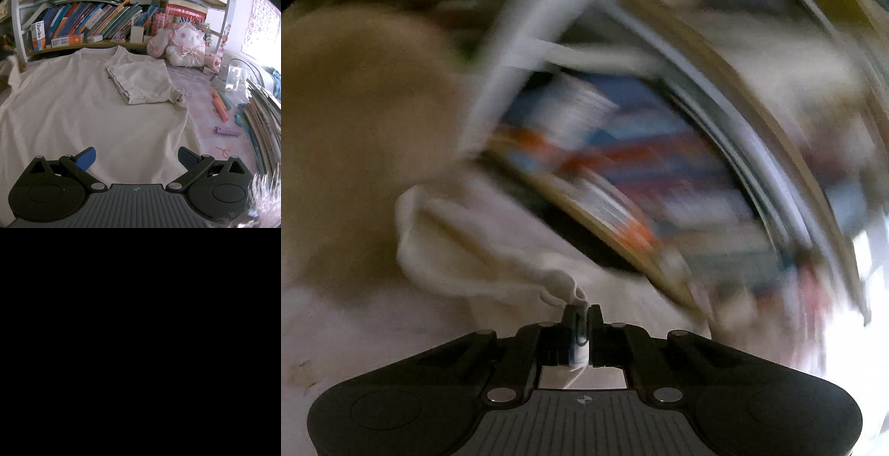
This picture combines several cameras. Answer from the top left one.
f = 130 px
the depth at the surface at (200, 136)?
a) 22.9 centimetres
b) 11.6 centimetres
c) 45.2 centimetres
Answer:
a) 22.9 centimetres
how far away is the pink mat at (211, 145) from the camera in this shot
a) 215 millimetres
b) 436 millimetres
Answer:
a) 215 millimetres
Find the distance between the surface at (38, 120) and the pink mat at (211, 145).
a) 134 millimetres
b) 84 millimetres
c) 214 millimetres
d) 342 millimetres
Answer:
d) 342 millimetres
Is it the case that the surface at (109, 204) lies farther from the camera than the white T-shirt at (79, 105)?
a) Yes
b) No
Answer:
b) No
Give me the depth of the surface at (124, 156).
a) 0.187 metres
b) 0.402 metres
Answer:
a) 0.187 metres
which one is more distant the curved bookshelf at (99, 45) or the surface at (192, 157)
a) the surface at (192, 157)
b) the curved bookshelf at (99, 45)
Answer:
b) the curved bookshelf at (99, 45)
